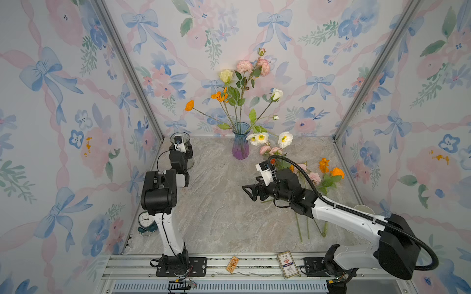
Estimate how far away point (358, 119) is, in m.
1.055
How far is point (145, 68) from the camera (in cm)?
91.3
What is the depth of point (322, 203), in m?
0.550
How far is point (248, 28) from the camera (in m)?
0.795
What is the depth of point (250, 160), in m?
1.116
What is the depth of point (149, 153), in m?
1.118
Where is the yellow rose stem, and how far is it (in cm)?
(226, 76), 89.2 cm
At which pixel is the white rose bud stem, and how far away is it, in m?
(276, 94), 0.831 m
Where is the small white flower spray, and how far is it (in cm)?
(260, 135), 68.6 cm
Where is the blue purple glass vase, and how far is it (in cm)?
(241, 148), 108.8 cm
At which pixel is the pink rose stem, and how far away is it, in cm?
(246, 73), 91.4 cm
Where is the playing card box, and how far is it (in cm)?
(288, 266), 74.6 cm
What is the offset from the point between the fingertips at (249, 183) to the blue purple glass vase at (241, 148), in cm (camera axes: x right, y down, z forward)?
-3.1, -16.0, 30.2
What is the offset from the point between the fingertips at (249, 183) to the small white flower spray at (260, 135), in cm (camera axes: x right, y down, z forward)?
3.7, -19.4, -10.0
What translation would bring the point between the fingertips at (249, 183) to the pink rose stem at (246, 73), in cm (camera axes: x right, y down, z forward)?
-0.8, -52.8, 12.8
